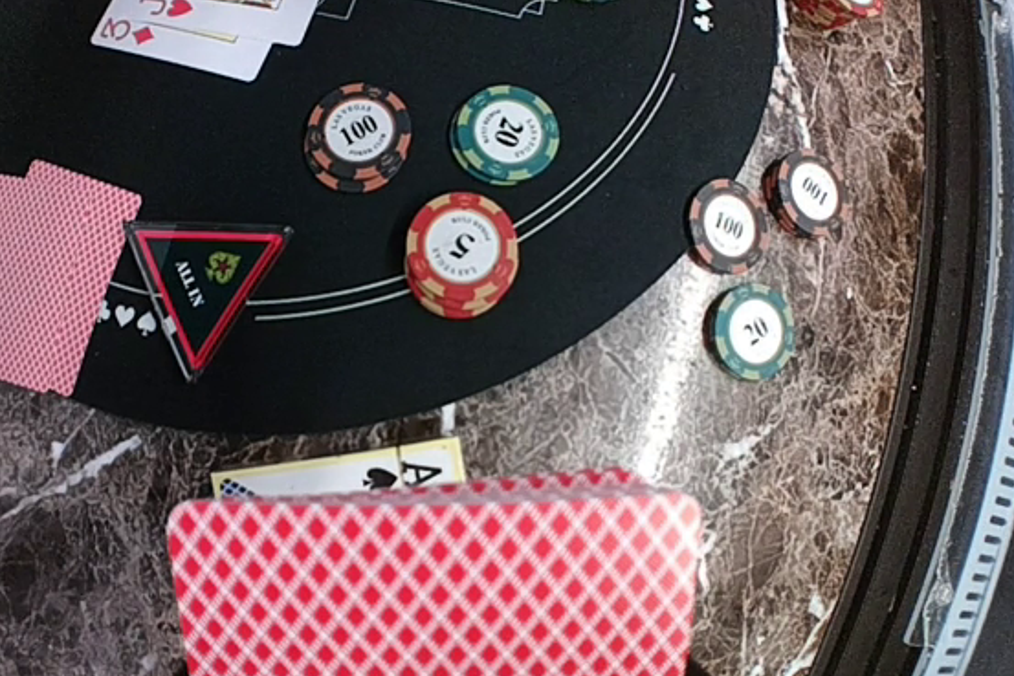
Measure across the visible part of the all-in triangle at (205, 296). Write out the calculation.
Actual size ≈ 5.6 cm
Endpoints: (202, 373), (208, 226)
Size in the image = √((208 - 202)² + (373 - 226)²) = 147 px
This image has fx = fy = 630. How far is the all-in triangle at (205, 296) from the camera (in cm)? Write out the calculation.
Distance = focal length · actual size / size in the image = 630 · 5.6 / 147 = 24.0 cm
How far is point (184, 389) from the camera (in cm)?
23.2
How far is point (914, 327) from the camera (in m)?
0.24
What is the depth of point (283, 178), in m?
0.24
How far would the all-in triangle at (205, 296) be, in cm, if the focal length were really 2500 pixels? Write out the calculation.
Distance = focal length · actual size / size in the image = 2500 · 5.6 / 147 = 95.2 cm
